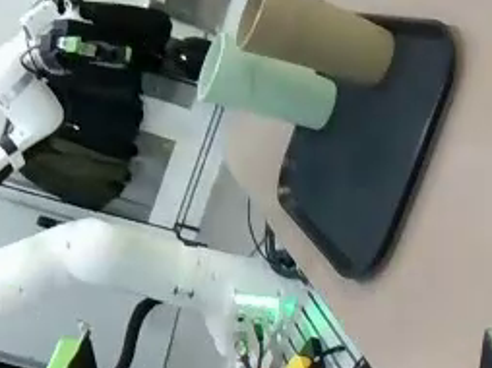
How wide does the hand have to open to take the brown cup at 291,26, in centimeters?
approximately 6.9 centimeters
